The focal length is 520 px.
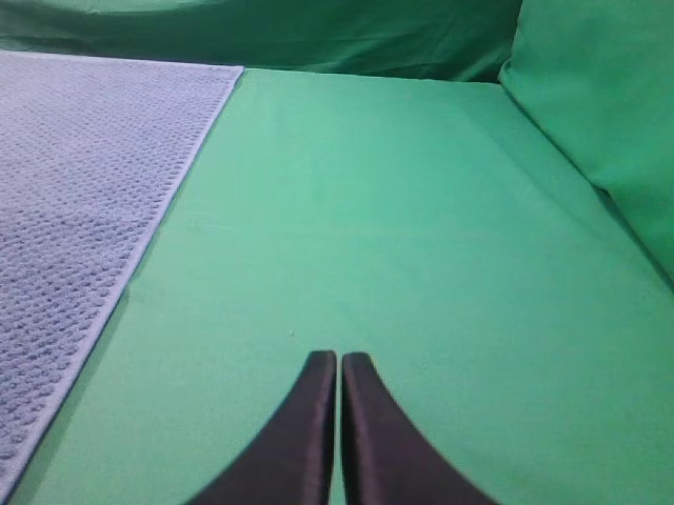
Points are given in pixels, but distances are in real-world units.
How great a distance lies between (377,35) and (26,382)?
1.858ft

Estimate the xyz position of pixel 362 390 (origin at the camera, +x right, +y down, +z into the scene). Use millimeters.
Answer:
(5, 27, 97)

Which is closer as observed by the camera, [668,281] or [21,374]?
[21,374]

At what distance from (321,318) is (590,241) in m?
0.235

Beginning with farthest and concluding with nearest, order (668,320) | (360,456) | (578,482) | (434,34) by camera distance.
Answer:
(434,34) → (668,320) → (578,482) → (360,456)

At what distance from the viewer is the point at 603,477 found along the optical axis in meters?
0.253

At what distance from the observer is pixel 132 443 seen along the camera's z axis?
0.809ft

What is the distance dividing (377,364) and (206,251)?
0.145 meters

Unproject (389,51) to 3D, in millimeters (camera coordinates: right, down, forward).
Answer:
(71, -258, 675)

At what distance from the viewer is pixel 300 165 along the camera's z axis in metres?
0.465

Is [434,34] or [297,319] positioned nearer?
[297,319]

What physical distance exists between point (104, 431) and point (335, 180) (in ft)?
0.896

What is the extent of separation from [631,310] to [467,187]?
0.554ft

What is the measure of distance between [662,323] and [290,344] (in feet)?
0.801

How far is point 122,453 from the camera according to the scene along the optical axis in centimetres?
24.2

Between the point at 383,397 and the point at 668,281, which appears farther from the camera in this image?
the point at 668,281

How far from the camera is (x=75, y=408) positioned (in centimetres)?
25.4

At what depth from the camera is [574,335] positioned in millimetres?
328

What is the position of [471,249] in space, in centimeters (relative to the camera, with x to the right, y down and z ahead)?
(10.3, 0.1, 38.9)

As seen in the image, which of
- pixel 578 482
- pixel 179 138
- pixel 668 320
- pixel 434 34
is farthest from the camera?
pixel 434 34

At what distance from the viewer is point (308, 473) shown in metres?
0.072

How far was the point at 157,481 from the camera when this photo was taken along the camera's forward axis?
0.234 meters

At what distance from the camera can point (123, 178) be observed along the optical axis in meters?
0.419
